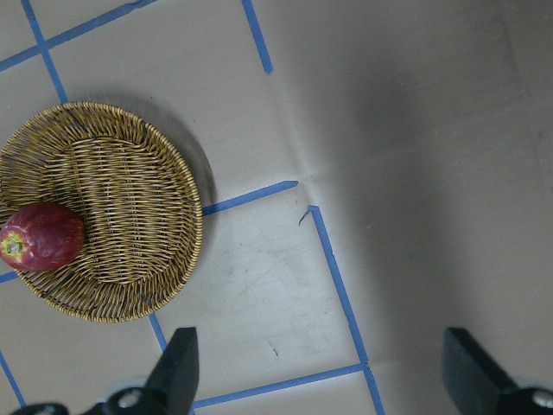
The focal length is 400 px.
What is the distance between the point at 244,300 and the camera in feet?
1.611

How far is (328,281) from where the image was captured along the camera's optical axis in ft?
1.554

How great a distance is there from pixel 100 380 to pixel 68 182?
0.879 feet

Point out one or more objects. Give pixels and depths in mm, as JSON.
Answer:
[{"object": "basket", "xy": [122, 199], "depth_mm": 471}]

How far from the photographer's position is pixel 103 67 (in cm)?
45.1

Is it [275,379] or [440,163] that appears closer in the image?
[440,163]

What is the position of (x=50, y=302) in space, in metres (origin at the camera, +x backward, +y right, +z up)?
(-0.479, -0.278, -0.113)

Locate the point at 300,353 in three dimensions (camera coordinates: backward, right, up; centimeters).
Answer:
(-49.7, 2.0, -18.0)

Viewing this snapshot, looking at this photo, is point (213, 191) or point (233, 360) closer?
point (213, 191)

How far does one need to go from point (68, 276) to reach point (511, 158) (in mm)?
523

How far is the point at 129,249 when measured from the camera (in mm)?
481

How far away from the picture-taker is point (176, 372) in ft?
0.388

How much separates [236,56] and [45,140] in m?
0.236

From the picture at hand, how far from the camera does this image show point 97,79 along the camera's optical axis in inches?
17.89

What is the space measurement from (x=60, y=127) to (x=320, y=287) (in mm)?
345

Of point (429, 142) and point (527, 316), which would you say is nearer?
point (429, 142)

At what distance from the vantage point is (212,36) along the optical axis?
430 mm

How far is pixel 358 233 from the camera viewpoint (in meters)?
0.458
